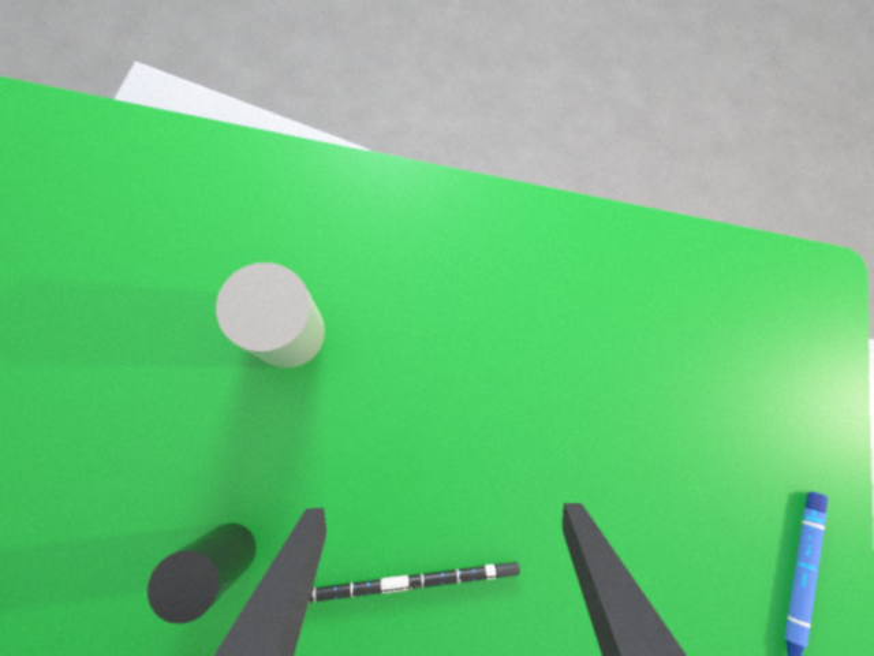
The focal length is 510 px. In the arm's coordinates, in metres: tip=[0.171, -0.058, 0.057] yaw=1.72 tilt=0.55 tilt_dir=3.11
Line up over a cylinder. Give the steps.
Cylinder: pixel (200, 573)
Where the gripper would land: (414, 474)
Error right in the image ≈ -0.094 m
Error up in the image ≈ -0.031 m
Image right, in the arm's axes = (cos(yaw), sin(yaw)) = (cos(1.72), sin(1.72)) = (-0.149, 0.989)
Image up, in the arm's axes = (-sin(yaw), cos(yaw)) = (-0.989, -0.149)
Move = error right · image right + error up · image up = -0.094 · (-0.149, 0.989) + (-0.031) · (-0.989, -0.149) = (0.045, -0.088) m
Goal = tip + move = (0.171, -0.058) + (0.045, -0.088) = (0.216, -0.146) m
Length of the move = √(0.045² + (-0.088)²) = 0.099 m
Lined up already (within 0.02 m)? 0.099 ≥ 0.02, so no
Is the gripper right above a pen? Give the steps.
Pen: pixel (414, 581)
Where the gripper would land: (414, 474)
Error right in the image ≈ 0.000 m
Error up in the image ≈ -0.055 m
Image right, in the arm's axes = (cos(yaw), sin(yaw)) = (cos(1.72), sin(1.72)) = (-0.149, 0.989)
Image up, in the arm's axes = (-sin(yaw), cos(yaw)) = (-0.989, -0.149)
Move = error right · image right + error up · image up = 0.000 · (-0.149, 0.989) + (-0.055) · (-0.989, -0.149) = (0.054, 0.008) m
Goal = tip + move = (0.171, -0.058) + (0.054, 0.008) = (0.225, -0.050) m
Length of the move = √(0.054² + 0.008²) = 0.055 m
Lined up (within 0.02 m)? 0.055 ≥ 0.02, so no
